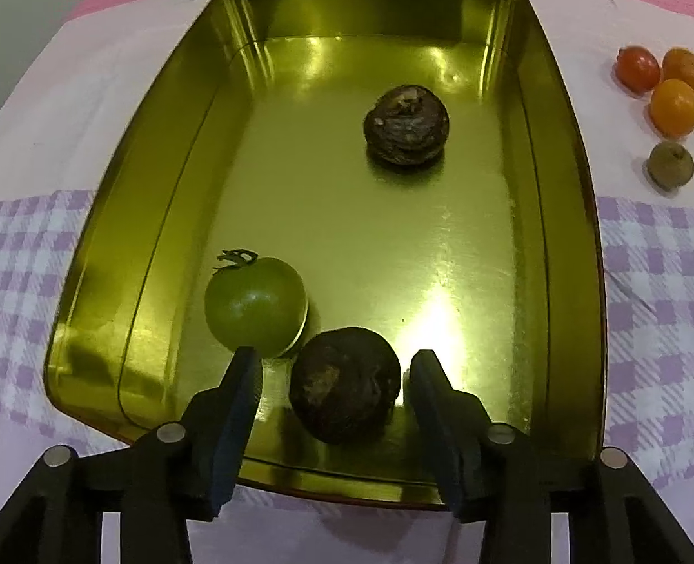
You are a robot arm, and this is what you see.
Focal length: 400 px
1. What depth does the camera see the spot at [115, 454] at?
7.2 centimeters
2. What depth does the camera see the spot at [423, 533] at?
12.1 centimeters
3. What depth does the camera see the spot at [122, 296] at?
14.7 centimeters
4. What depth does the camera see the spot at [342, 60] at?
20.3 centimeters
5. What depth does the camera see the spot at [251, 325] at?
12.7 centimeters
6. What depth does the camera see the spot at [500, 155] at?
17.2 centimeters
7. How far from the camera would you say the spot at [237, 118] is?
19.4 centimeters
